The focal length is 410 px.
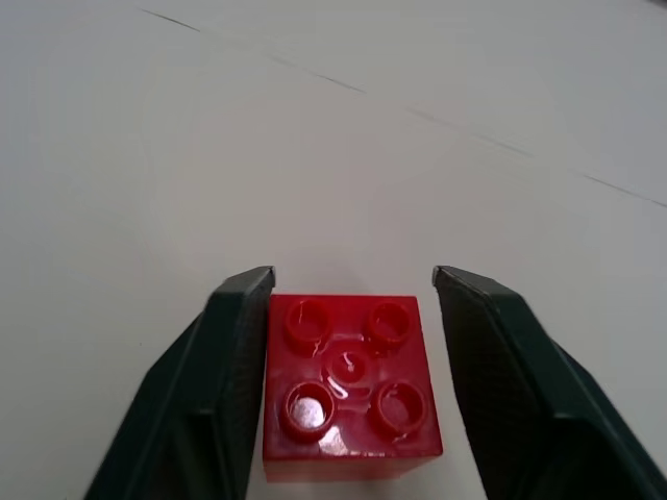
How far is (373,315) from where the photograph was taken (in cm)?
8.9

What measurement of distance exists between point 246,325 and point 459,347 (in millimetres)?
44

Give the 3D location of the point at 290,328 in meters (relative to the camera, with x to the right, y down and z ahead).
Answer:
(-0.008, 0.017, 0.086)

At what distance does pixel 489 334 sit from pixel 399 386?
23 mm

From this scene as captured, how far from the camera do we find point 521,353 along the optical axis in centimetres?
6.1

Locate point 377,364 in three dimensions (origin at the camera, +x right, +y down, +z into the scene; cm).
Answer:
(1.0, 2.4, 8.6)

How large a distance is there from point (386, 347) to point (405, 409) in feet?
0.042

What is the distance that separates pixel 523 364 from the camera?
0.199ft

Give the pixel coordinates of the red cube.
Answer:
(349,385)

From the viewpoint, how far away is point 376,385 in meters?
0.083

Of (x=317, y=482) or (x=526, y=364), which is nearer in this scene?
(x=526, y=364)

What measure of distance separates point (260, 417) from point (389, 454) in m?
0.031

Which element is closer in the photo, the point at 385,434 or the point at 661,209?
the point at 385,434

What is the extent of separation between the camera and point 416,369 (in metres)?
0.086

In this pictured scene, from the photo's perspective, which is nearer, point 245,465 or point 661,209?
point 245,465

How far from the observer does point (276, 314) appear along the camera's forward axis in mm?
91

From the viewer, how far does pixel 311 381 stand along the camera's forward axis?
3.19 inches

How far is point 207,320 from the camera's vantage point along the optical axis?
68mm
